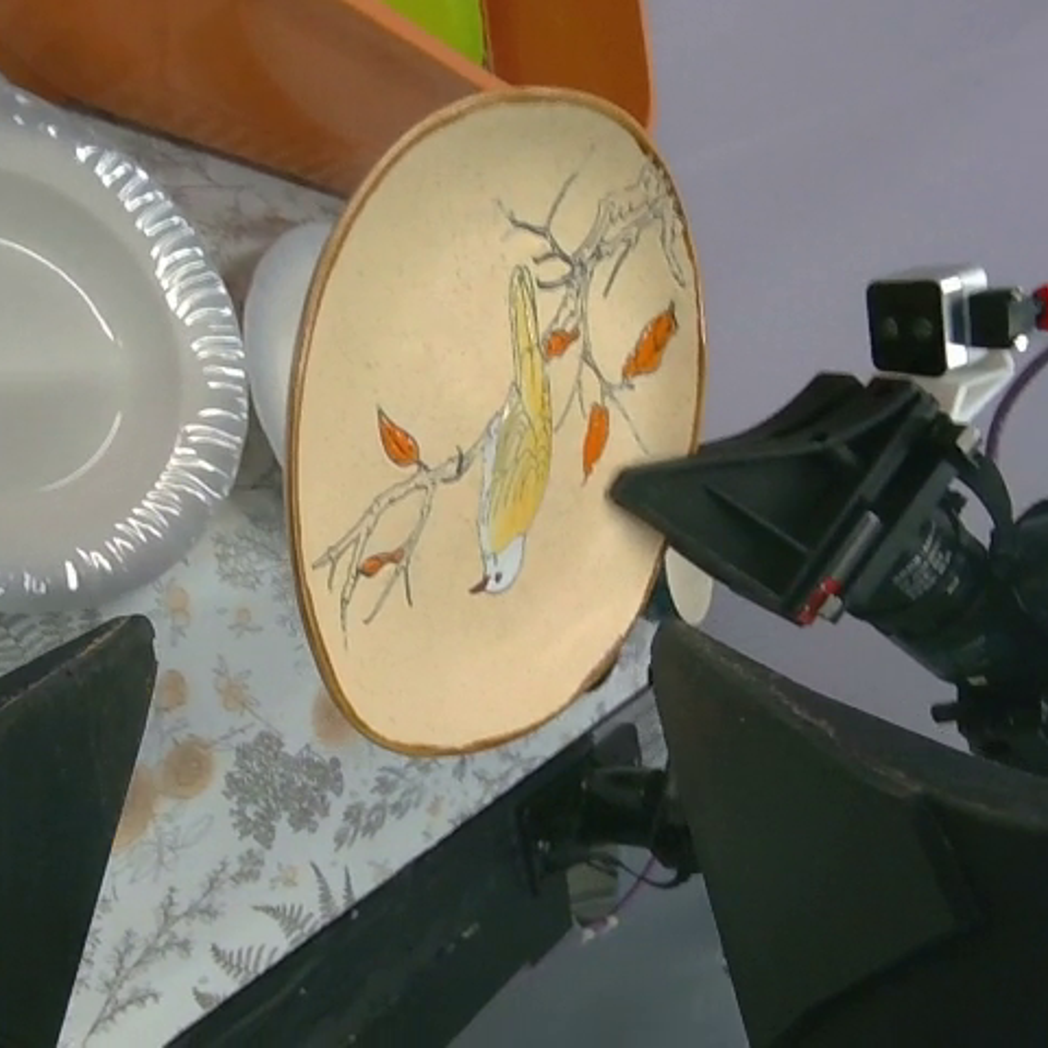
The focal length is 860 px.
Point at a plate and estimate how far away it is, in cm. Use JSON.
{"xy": [501, 350], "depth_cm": 25.3}
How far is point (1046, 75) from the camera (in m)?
0.668
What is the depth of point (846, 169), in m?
0.761
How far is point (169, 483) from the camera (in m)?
0.381
